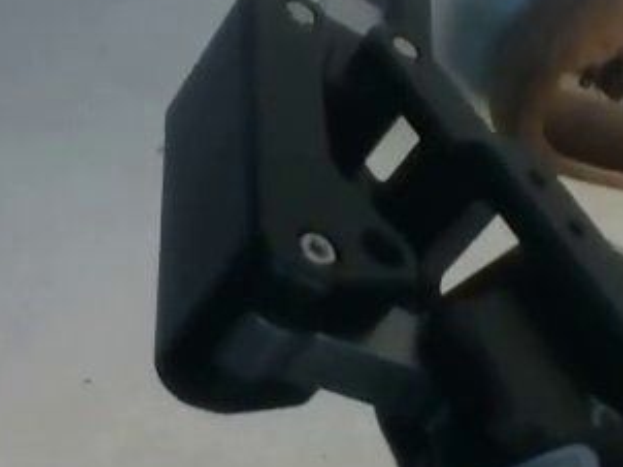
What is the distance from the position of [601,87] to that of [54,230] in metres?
0.14

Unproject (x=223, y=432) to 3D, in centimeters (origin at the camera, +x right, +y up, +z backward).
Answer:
(-2.7, -6.1, -38.8)

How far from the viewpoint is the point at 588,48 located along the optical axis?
0.27 m

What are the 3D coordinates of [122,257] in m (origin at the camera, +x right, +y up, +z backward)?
(-0.049, -0.006, -0.331)

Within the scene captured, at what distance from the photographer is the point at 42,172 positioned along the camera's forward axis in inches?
12.11

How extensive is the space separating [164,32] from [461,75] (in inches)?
2.79

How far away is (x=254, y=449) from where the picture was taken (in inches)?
15.58

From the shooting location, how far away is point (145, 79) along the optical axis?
0.957ft

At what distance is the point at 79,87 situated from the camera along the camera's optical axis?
29.1 cm

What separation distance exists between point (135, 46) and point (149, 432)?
14.1 centimetres

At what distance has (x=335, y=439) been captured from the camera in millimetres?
396

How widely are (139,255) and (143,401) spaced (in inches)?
2.38

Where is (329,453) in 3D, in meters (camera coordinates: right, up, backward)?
(0.006, -0.070, -0.401)

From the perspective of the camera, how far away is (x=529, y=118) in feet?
0.91

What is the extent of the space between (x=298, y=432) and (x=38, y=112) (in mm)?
145

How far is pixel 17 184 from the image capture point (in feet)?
1.01

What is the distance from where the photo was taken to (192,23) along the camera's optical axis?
11.13 inches

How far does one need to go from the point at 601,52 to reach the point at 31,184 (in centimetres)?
14.0
